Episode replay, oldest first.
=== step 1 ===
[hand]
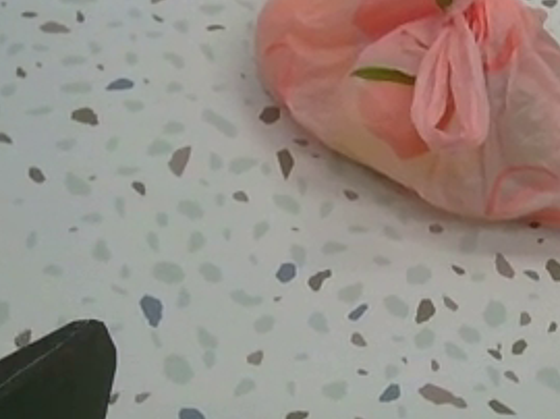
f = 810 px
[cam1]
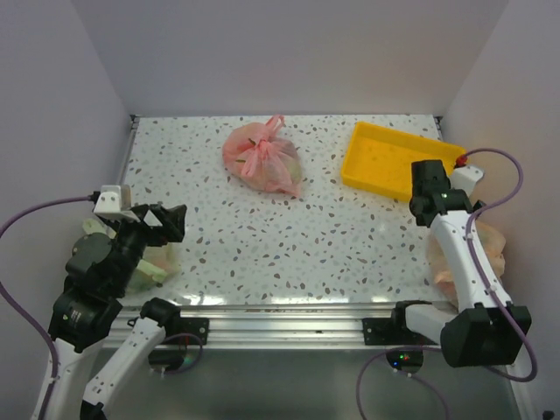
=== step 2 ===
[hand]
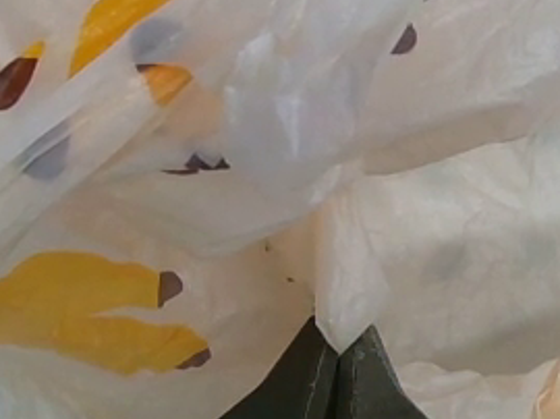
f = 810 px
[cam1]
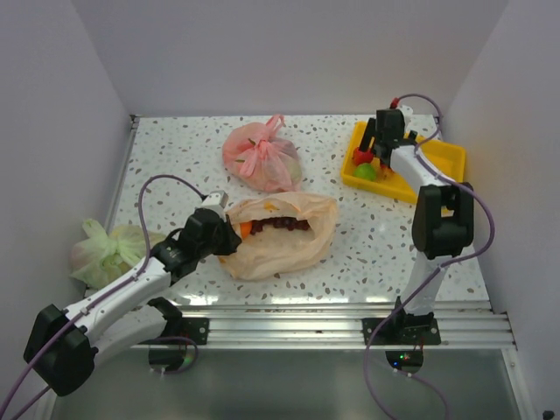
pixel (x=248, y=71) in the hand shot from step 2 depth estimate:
9.1 centimetres.
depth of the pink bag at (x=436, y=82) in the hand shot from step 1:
49.5 centimetres.
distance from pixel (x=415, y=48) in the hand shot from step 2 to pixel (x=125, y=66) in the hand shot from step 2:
3.3 centimetres.
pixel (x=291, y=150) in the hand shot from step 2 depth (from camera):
9.6 centimetres.
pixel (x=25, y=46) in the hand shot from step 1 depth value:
61.1 centimetres.
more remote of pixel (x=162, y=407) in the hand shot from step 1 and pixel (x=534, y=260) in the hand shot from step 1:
Pixel (x=534, y=260) in the hand shot from step 1.
